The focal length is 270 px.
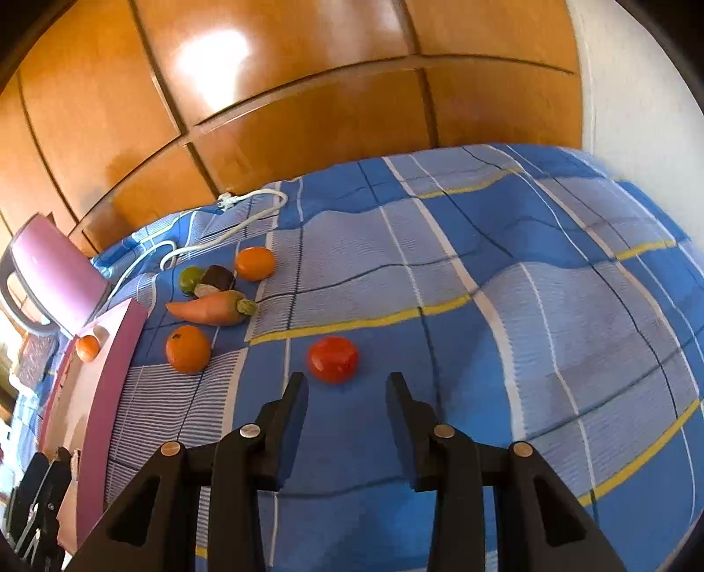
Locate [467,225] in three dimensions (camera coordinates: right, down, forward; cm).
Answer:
(11.3, -7.7, 22.8)

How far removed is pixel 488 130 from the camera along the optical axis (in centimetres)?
35.7

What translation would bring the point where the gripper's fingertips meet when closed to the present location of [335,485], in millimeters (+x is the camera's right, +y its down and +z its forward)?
(-6, 53, -15)

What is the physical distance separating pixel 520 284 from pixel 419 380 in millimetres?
87

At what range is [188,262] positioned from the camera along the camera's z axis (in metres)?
0.298

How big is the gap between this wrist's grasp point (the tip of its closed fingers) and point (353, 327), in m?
0.061

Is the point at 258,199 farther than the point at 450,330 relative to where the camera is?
Yes

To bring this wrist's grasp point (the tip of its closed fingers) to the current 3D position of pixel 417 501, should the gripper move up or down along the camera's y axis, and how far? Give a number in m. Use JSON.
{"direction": "down", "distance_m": 0.047}

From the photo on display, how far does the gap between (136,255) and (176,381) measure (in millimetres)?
415

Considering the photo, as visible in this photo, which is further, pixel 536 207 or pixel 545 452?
pixel 536 207

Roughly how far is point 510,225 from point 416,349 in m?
0.139

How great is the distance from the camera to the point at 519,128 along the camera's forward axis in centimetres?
34.6

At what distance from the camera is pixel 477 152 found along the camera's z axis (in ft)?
1.086

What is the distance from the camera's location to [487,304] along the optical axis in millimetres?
148

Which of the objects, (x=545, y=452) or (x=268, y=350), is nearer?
(x=545, y=452)

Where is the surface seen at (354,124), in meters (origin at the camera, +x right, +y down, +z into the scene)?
(0.013, -0.288, 0.359)

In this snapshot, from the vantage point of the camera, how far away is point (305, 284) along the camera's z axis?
0.231 meters

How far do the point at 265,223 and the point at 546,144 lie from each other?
1.824ft

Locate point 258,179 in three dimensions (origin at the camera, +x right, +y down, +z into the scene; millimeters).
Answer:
(-151, -219, 411)

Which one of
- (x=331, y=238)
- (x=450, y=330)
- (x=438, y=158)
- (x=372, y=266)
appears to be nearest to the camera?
(x=450, y=330)

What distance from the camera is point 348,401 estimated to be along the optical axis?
0.149 metres

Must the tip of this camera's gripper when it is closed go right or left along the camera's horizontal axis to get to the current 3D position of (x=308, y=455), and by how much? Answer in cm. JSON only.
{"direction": "left", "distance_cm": 2.2}

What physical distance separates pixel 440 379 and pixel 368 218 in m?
0.190

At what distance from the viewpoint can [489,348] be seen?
124 mm

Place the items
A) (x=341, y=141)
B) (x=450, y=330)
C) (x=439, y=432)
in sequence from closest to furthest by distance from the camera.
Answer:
(x=439, y=432)
(x=450, y=330)
(x=341, y=141)

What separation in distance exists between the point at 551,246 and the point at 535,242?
2.2 cm

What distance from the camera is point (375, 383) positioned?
152mm
